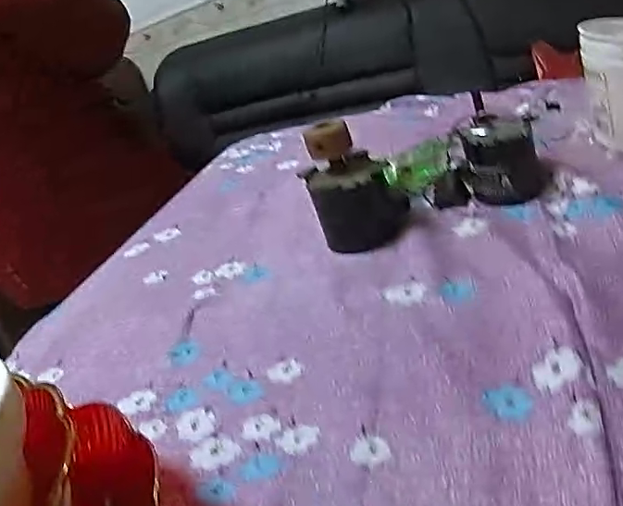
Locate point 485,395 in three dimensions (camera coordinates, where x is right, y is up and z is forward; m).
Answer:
(0.086, -0.064, 0.261)

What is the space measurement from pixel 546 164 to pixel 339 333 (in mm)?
244

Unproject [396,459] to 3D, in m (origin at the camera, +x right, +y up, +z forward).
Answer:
(0.040, -0.090, 0.243)

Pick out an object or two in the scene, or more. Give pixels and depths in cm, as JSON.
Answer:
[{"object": "black jar", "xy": [354, 200], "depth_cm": 40.5}]

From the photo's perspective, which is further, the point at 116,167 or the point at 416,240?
the point at 116,167

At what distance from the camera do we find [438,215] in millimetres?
437

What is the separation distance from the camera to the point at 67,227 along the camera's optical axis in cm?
84.3

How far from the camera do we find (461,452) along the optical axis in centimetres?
23.6

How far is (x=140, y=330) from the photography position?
406 millimetres

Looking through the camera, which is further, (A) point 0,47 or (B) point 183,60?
(B) point 183,60

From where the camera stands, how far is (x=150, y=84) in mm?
1875

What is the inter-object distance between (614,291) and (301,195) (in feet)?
1.06

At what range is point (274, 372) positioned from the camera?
1.063 ft

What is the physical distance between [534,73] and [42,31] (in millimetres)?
1110

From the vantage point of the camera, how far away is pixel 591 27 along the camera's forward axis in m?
0.44

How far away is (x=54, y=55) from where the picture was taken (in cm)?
76.9

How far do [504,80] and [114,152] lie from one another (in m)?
0.97

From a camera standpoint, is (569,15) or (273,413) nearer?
(273,413)
